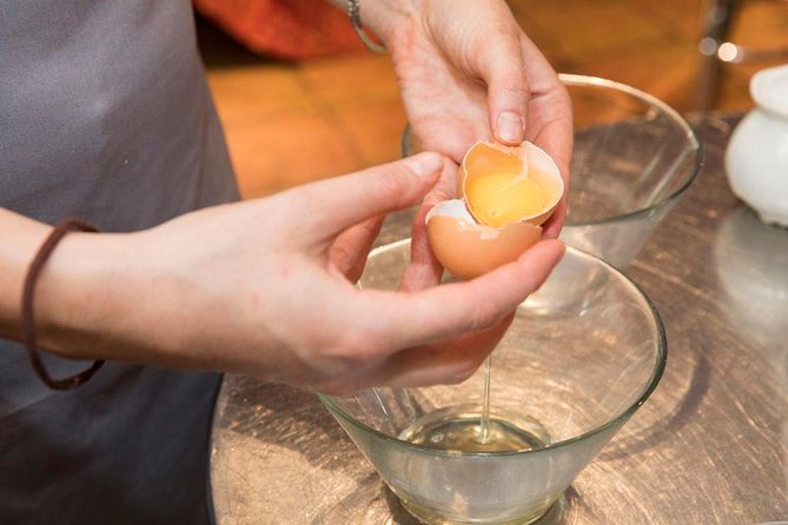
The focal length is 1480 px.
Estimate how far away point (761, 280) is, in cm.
81.5
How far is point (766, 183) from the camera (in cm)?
83.7
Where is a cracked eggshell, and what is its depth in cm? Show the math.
Location: (475, 240)
Edges: (428, 233), (530, 246)
Apparent size = √((530 - 428)² + (246 - 233)²) = 103 px
Actual size ≈ 4.6 cm
Distance = focal length · actual size / apparent size = 1480 · 4.6 / 103 = 66.1 cm
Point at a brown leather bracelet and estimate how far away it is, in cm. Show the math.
Location: (31, 318)
Edges: (50, 387), (58, 224)
Apparent size = √((58 - 50)² + (387 - 224)²) = 163 px
Actual size ≈ 6.4 cm
Distance = focal length · actual size / apparent size = 1480 · 6.4 / 163 = 58.1 cm
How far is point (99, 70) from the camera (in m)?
0.744
